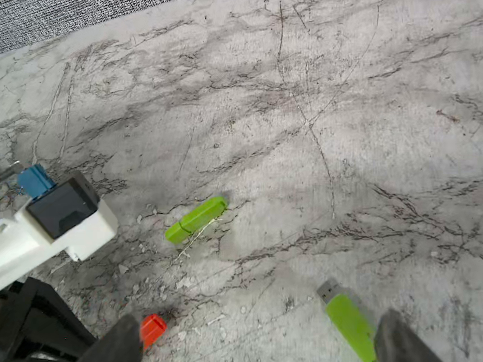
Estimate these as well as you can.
[request] Determine whether the bare metal plug at x=329, y=290 must move left or right to become horizontally centred in the image.
(A) left
(B) right
[reply] A
[request] To reach the capped green stick at x=195, y=220, which way would the bare metal plug at x=329, y=290 need to slide across the image, right or left?
(A) left
(B) right
[reply] A
[request] Up or down in the image: which way must the bare metal plug at x=329, y=290 move to reach the capped green stick at x=195, y=220?
(A) down
(B) up
[reply] B
[request] Quick check: if the gripper pushes 7cm straight ahead, do the fingertips stop short of the bare metal plug at x=329, y=290?
(A) Yes
(B) No
[reply] A
